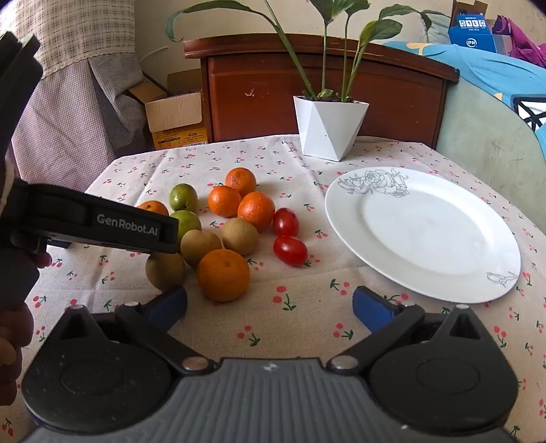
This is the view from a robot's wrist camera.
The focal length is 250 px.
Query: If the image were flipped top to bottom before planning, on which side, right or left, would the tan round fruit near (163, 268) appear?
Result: left
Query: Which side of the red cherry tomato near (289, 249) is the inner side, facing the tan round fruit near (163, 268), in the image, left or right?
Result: left
